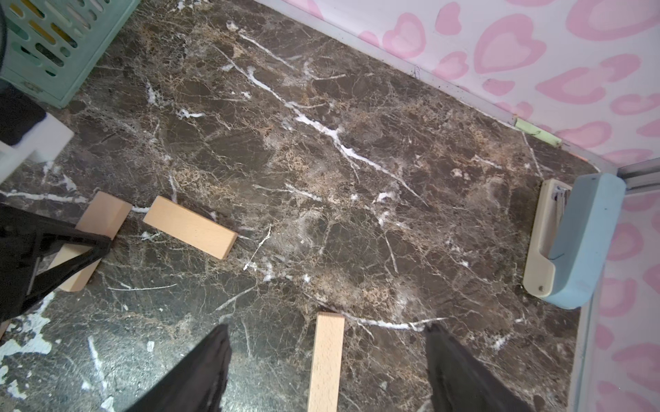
<question>What distance separates pixel <270, 88> from the camera? Tell me briefly.</question>
<answer>Looks like 295 mm.</answer>
<question>What depth would a depth sensor at the camera report for pixel <225, 186>? Tell me briefly.</question>
<answer>About 268 mm from the camera.</answer>
<question>how far between pixel <371, 134> and pixel <270, 88>
Answer in a sentence.</question>
<answer>They're about 140 mm apart.</answer>
<question>Tell me the distance between pixel <456, 44> and pixel <589, 358>. Tell me briefly.</question>
<answer>Looks like 419 mm.</answer>
